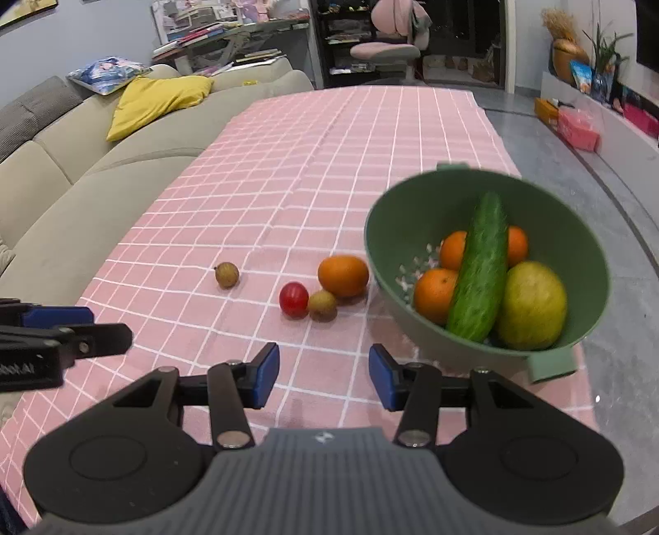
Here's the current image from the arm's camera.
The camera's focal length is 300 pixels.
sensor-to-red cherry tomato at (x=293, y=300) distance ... 26.1 cm.
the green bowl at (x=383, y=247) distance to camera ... 24.3 cm.
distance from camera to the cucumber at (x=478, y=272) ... 19.3 cm.
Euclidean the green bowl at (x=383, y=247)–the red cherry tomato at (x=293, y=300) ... 8.6 cm.
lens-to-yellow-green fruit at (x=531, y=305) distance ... 17.7 cm.
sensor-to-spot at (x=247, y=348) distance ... 25.9 cm.
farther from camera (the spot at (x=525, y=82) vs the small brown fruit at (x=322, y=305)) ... The spot at (x=525, y=82).
